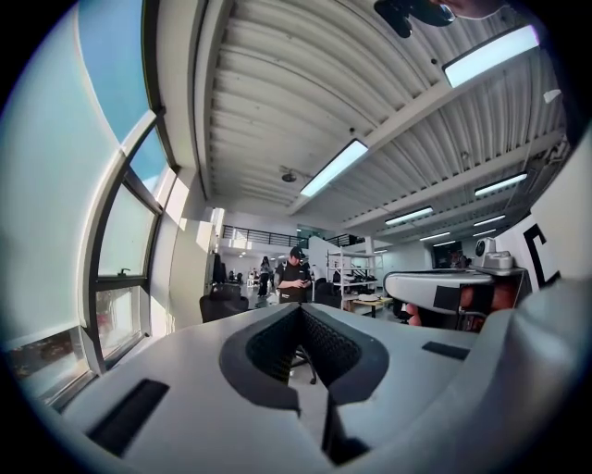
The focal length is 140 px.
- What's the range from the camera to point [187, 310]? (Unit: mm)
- 1195 mm from the camera.
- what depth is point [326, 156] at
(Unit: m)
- Close to 1.777 m.
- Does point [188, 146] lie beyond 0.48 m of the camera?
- Yes.
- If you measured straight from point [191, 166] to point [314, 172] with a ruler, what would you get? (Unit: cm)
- It comes to 181.5 cm.
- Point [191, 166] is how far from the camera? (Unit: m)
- About 1.470 m.
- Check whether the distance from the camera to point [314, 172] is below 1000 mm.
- No.
